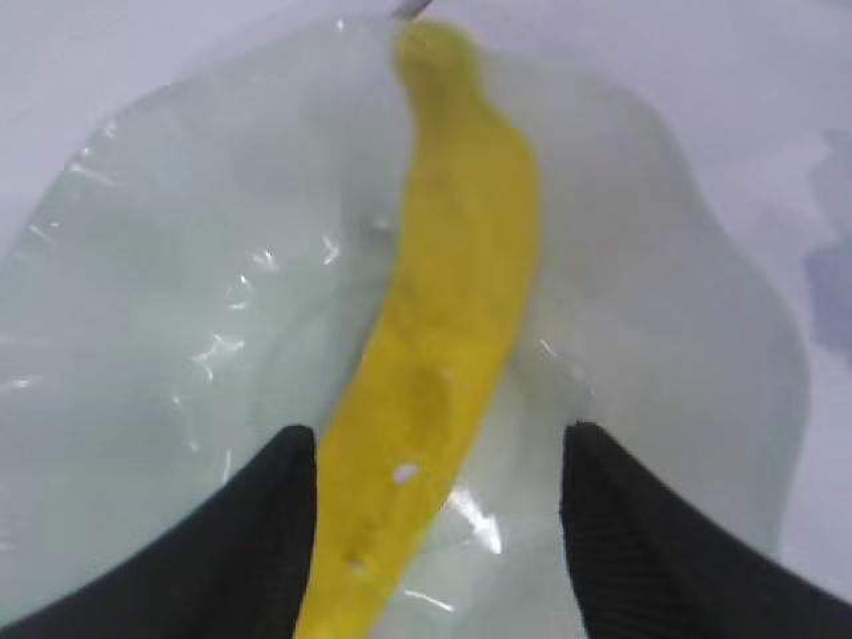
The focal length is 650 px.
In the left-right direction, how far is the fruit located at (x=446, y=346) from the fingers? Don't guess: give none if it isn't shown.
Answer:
0.1in right
